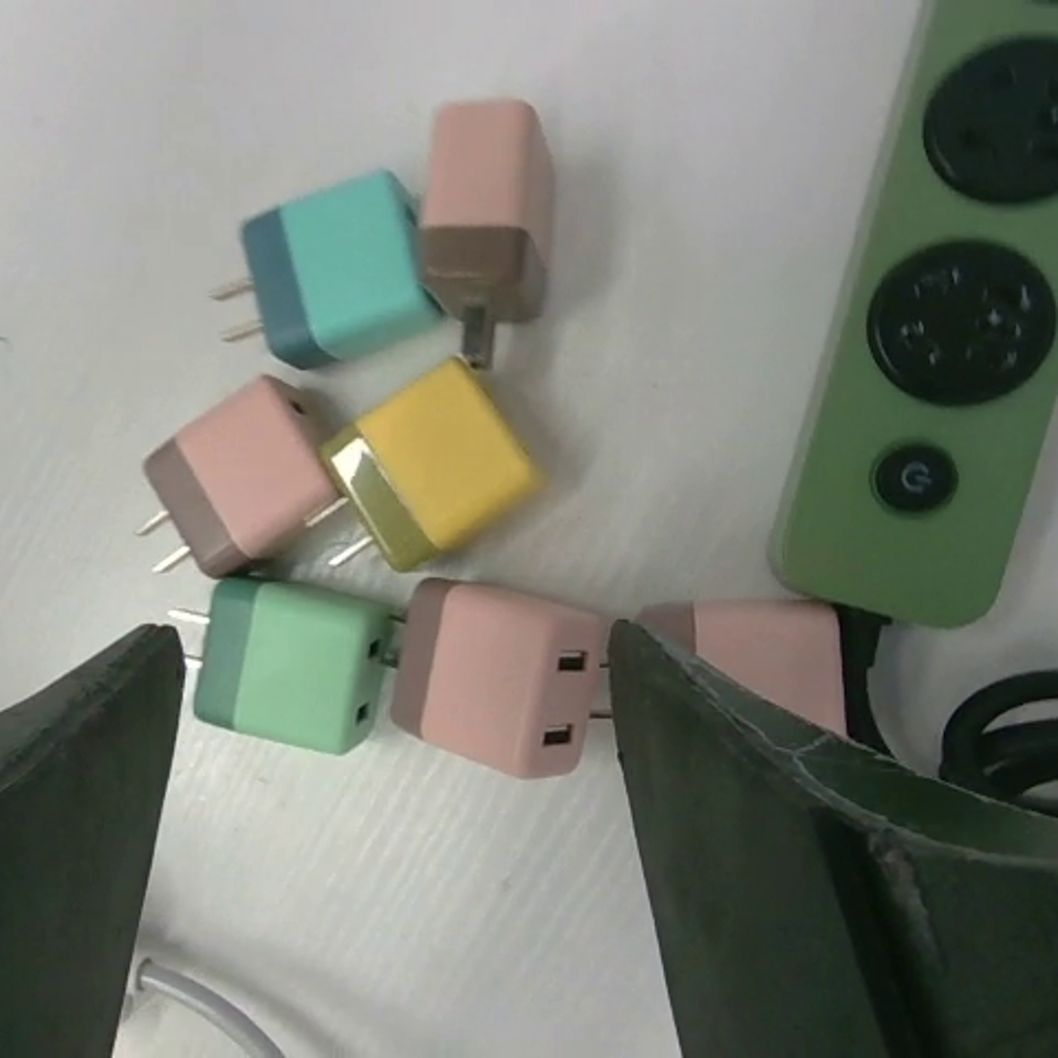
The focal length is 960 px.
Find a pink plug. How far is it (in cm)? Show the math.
Location: (499, 649)
Opposite edges: (400, 656), (591, 702)
Apparent size = sqrt((591 - 400)**2 + (702 - 656)**2) = 196 px
True size ~ 4.9 cm
Depth = focal length * true size / apparent size = 960 * 4.9 / 196 = 24.0 cm
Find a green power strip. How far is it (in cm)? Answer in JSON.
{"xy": [1032, 76], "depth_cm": 20.3}
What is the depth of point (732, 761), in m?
0.093
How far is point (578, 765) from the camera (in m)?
0.256
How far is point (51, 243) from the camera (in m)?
0.306
